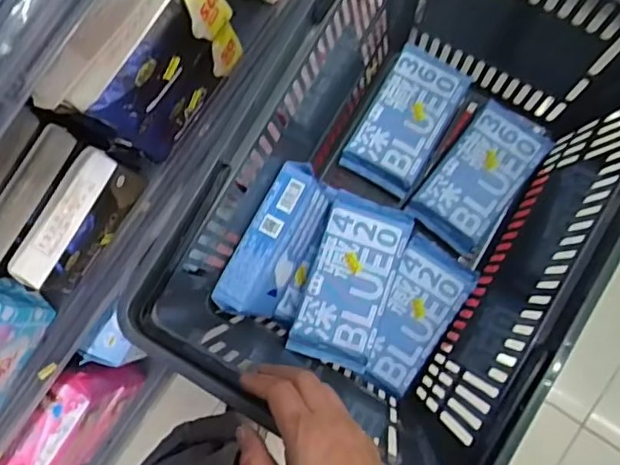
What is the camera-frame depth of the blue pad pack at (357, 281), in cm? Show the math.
Opposite edges: (377, 203), (324, 361)
Actual size across the view ~ 17.9 cm
Size in the image = sqrt((377 - 324)**2 + (361 - 203)**2) = 167 px
Focal length ~ 570 px
Distance = focal length * actual size / size in the image = 570 * 17.9 / 167 = 61.1 cm
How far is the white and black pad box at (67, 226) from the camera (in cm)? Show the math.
Opposite edges: (116, 161), (33, 289)
Actual size across the view ~ 16.1 cm
Size in the image = sqrt((116 - 33)**2 + (289 - 161)**2) = 153 px
Distance = focal length * actual size / size in the image = 570 * 16.1 / 153 = 60.0 cm
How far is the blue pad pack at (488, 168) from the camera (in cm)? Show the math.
Opposite edges: (526, 119), (436, 235)
Actual size across the view ~ 17.0 cm
Size in the image = sqrt((526 - 436)**2 + (235 - 119)**2) = 147 px
Distance = focal length * actual size / size in the image = 570 * 17.0 / 147 = 65.9 cm
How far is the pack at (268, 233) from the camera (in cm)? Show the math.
Opposite edges: (310, 165), (235, 314)
Actual size across the view ~ 17.9 cm
Size in the image = sqrt((310 - 235)**2 + (314 - 165)**2) = 167 px
Distance = focal length * actual size / size in the image = 570 * 17.9 / 167 = 61.1 cm
